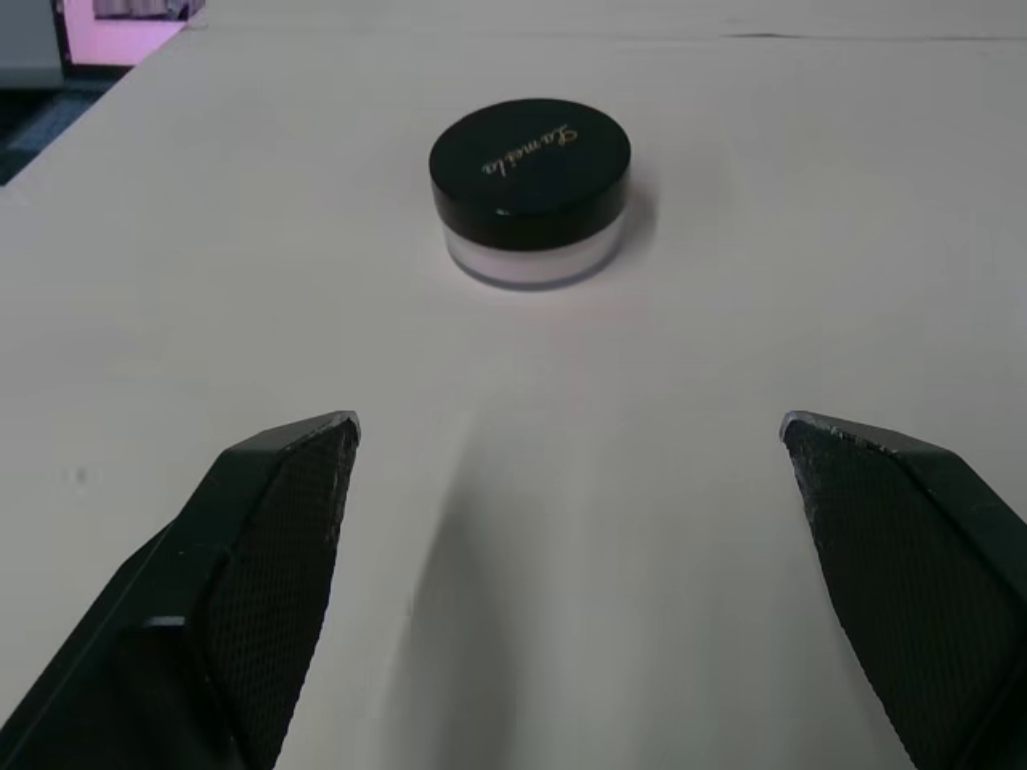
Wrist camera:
The loose compact seen at (531, 190) sits 16.0cm from the camera.
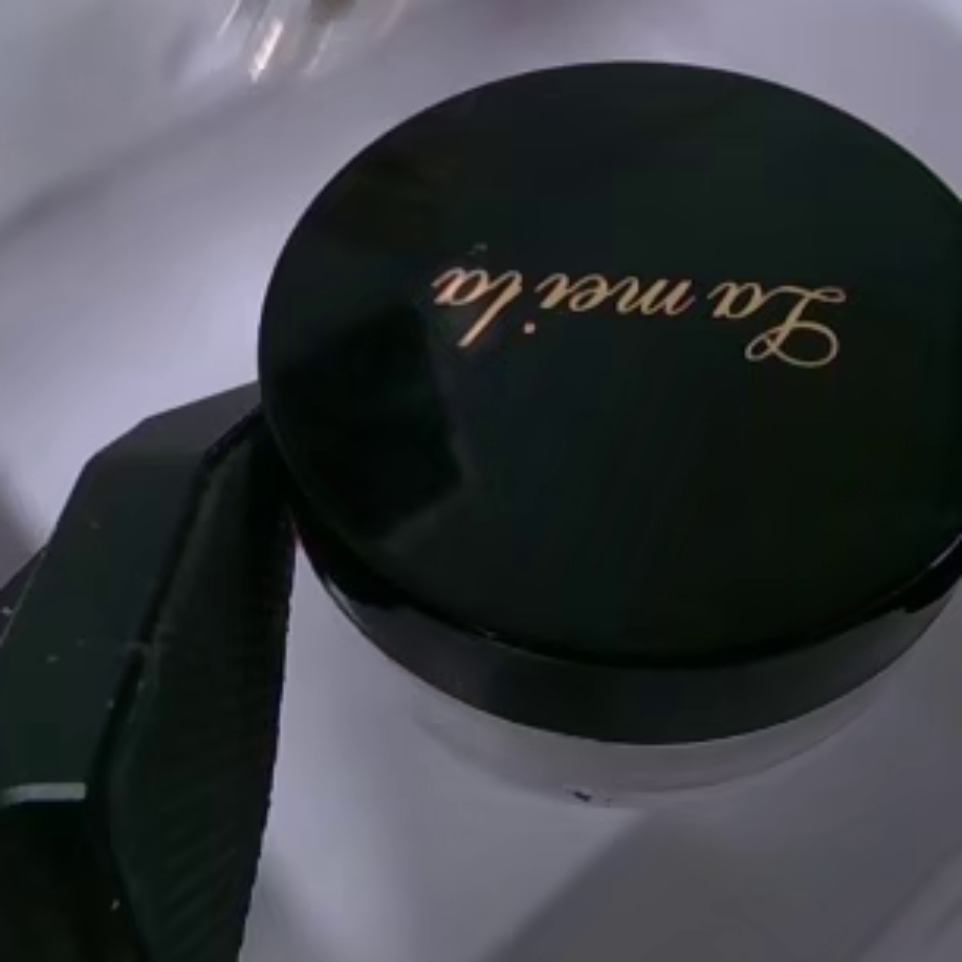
The black-lidded compact seen at (639, 391) sits 8.1cm from the camera.
